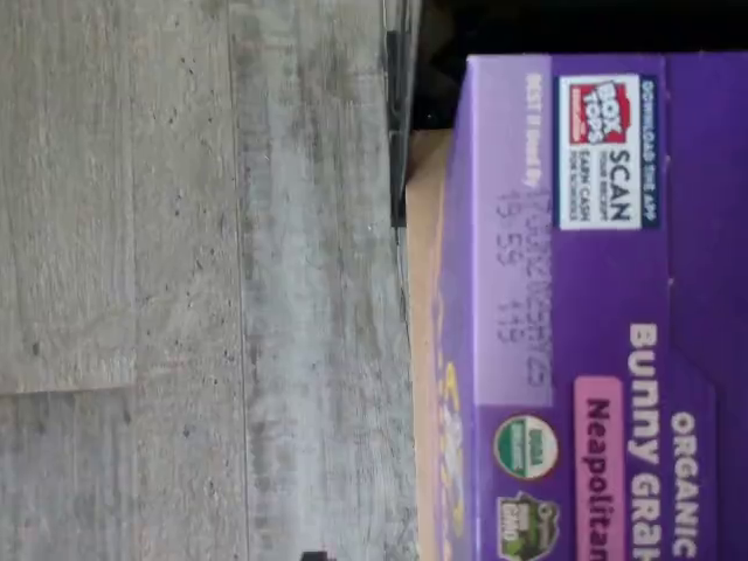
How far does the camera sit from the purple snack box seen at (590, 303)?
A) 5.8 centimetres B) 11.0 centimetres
B
